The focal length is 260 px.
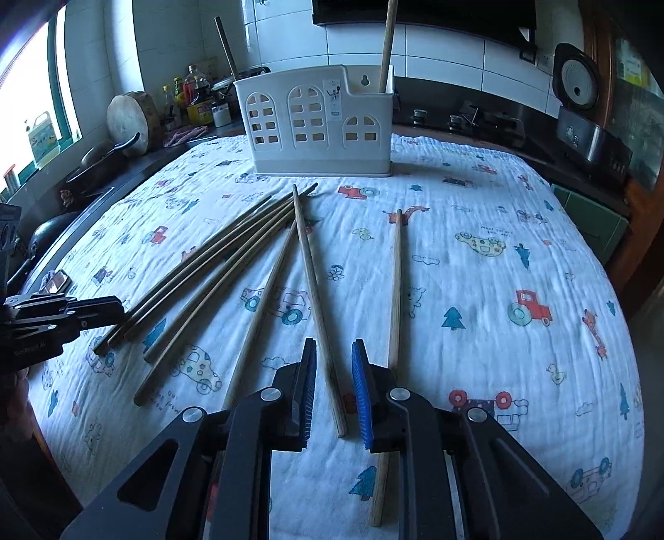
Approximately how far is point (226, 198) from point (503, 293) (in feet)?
1.007

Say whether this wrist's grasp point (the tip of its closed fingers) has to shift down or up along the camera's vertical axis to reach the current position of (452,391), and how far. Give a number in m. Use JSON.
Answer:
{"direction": "down", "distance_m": 0.023}

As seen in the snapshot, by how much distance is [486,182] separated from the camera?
0.287 meters

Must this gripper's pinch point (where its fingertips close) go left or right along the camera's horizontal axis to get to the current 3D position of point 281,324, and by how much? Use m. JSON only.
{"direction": "left", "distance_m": 0.033}

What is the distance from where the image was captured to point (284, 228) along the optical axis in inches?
8.88

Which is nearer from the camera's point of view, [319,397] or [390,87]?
[319,397]

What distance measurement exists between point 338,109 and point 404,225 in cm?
15.4

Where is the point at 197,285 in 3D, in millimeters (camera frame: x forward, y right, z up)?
(188, -108, -2)

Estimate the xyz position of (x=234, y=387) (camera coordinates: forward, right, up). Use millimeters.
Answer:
(128, -54, -59)

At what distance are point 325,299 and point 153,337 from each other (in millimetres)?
135

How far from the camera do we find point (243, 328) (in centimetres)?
15.8

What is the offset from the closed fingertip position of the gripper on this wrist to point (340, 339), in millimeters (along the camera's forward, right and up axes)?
(19, 4, 3)

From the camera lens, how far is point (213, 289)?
176 mm

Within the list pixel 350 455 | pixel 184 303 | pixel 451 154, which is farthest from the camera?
pixel 451 154

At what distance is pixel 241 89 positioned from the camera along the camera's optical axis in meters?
0.234

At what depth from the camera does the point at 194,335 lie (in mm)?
155

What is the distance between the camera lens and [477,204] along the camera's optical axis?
0.803 ft

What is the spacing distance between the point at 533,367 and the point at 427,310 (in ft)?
0.281

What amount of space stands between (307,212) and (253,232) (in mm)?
56

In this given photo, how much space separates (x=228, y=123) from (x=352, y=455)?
3.284 feet

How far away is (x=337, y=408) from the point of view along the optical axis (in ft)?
0.388

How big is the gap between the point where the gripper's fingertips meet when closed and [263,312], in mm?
58

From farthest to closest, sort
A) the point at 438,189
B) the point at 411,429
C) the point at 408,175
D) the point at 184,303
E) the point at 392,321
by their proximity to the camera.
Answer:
the point at 408,175
the point at 438,189
the point at 184,303
the point at 392,321
the point at 411,429

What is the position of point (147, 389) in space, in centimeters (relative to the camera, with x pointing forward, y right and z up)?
(12.6, -12.2, -7.1)

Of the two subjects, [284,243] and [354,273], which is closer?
[354,273]

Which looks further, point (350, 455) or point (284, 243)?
point (284, 243)

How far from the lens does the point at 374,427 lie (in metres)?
0.064
